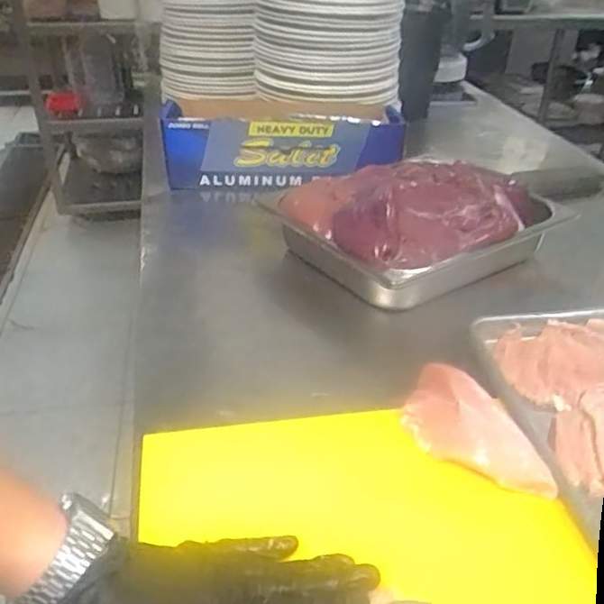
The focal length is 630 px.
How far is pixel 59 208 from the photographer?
8.490ft

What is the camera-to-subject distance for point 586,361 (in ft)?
2.01

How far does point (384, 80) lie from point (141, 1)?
1.51m

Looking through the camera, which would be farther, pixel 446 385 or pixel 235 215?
pixel 235 215

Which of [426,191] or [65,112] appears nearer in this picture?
[426,191]

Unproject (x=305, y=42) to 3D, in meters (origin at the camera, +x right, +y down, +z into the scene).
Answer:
(0.005, -0.438, 1.064)

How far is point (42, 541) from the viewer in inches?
12.26

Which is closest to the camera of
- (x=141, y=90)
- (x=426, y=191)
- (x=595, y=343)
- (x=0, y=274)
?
(x=595, y=343)

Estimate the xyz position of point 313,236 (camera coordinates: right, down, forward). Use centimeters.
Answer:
(1.3, -7.3, 70.2)

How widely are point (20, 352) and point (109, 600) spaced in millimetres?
2049

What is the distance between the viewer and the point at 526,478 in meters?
0.47

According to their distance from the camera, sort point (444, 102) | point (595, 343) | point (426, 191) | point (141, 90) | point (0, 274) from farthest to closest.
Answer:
point (141, 90)
point (0, 274)
point (444, 102)
point (426, 191)
point (595, 343)

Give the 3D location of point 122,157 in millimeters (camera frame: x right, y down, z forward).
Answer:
(-783, -630, 2739)

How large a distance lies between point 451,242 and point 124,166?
233.1 centimetres

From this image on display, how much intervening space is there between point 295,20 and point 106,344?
135.2 centimetres

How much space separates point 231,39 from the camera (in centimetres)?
119.8

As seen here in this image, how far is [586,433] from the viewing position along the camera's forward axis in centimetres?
54.0

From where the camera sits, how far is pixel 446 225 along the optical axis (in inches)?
28.62

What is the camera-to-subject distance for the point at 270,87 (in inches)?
44.56

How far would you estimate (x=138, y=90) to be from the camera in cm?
272.2

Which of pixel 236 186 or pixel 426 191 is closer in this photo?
pixel 426 191

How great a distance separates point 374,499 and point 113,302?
1.79 meters

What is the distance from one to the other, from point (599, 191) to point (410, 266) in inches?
21.79
